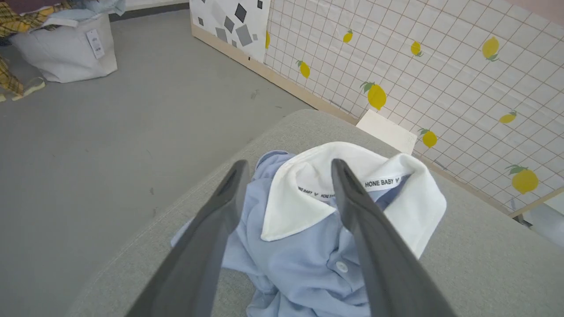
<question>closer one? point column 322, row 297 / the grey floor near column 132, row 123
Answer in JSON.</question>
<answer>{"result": "point column 322, row 297"}</answer>
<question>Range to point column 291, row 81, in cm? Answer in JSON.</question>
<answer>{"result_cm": 108.2}</answer>
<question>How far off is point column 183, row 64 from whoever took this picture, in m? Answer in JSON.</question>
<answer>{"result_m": 1.173}</answer>
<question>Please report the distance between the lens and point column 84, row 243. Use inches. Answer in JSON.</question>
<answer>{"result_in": 21.4}</answer>
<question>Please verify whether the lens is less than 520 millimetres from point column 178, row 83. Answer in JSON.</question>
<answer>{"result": false}</answer>
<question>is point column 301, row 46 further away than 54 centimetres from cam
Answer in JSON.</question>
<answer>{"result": true}</answer>
